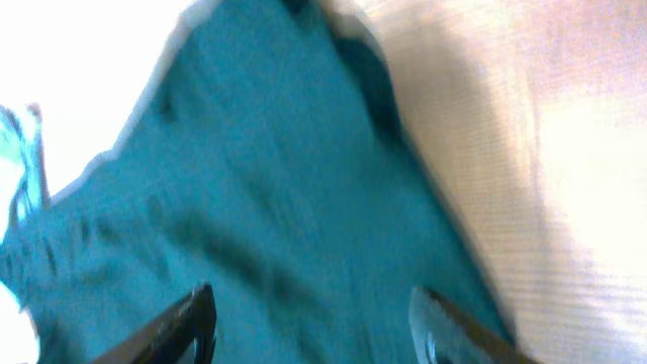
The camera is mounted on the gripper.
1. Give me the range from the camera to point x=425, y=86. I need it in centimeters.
approximately 15.5 cm
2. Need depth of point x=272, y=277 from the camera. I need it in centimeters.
approximately 19.8 cm
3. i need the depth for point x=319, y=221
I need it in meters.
approximately 0.181 m
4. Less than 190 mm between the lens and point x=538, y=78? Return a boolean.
true
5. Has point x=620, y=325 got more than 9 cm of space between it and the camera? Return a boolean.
true
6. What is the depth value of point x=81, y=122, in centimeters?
approximately 36.9 cm
